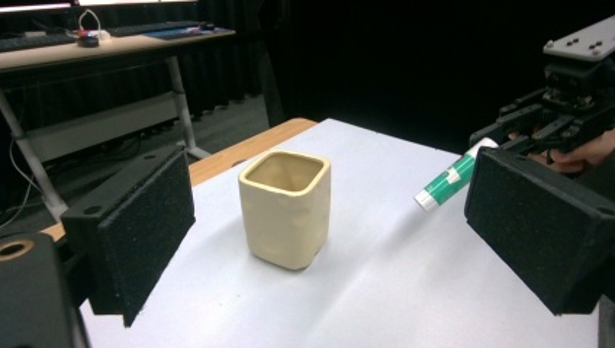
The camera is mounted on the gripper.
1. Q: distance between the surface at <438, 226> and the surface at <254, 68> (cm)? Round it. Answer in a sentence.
The actual distance between the surface at <438, 226> and the surface at <254, 68> is close to 271 cm.
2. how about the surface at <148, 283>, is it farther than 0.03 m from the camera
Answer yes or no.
Yes.
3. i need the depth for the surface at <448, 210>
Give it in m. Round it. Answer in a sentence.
The z-distance from the camera to the surface at <448, 210> is 0.44 m.
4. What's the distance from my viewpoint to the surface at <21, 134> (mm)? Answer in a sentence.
In this image, the depth of the surface at <21, 134> is roughly 1308 mm.
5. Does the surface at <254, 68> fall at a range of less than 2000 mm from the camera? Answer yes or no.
No.
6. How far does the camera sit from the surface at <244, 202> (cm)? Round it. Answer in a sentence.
The distance between the lens and the surface at <244, 202> is 33 cm.
